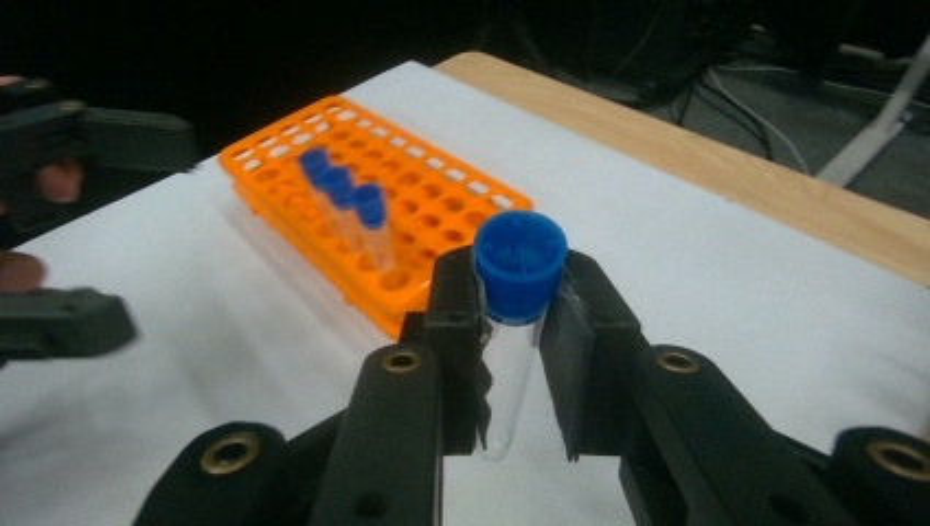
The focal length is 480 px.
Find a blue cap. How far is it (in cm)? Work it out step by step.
Pixel: (520, 246)
Endpoints: (520, 211), (520, 323)
Size in pixels = 323 − 211 = 112 px
Actual size ≈ 2.1 cm
Depth = focal length × actual size / size in pixels = 480 × 2.1 / 112 = 9.0 cm
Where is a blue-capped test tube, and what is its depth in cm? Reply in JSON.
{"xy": [369, 193], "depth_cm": 23.0}
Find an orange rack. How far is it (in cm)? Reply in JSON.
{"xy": [444, 196], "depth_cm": 32.5}
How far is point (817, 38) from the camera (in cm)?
133.3
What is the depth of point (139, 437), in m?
0.28
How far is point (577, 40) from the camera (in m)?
1.43
